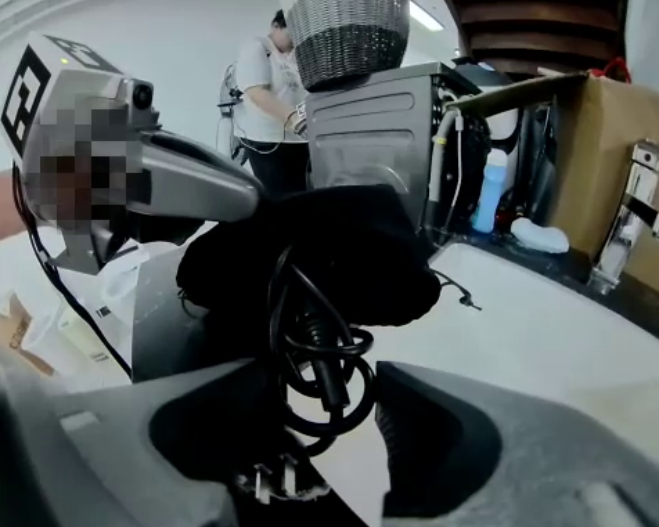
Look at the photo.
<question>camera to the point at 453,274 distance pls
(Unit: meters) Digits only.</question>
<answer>0.223</answer>
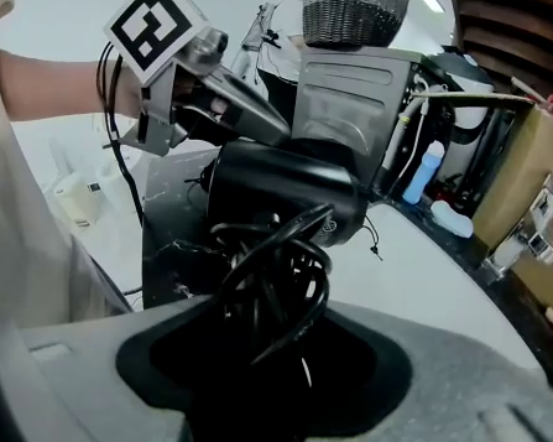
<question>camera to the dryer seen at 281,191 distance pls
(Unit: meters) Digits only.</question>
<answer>0.124</answer>
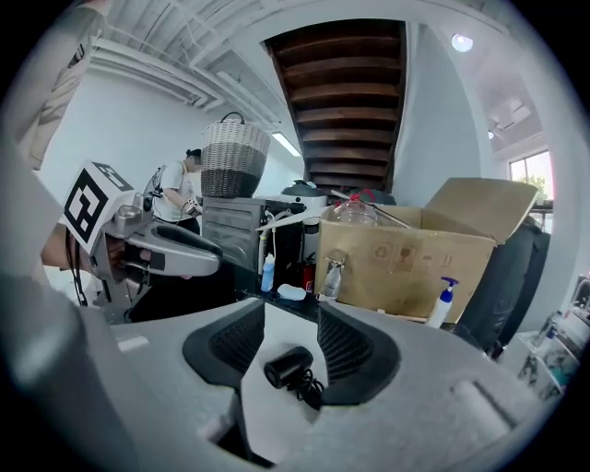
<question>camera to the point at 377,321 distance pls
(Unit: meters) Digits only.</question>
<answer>0.066</answer>
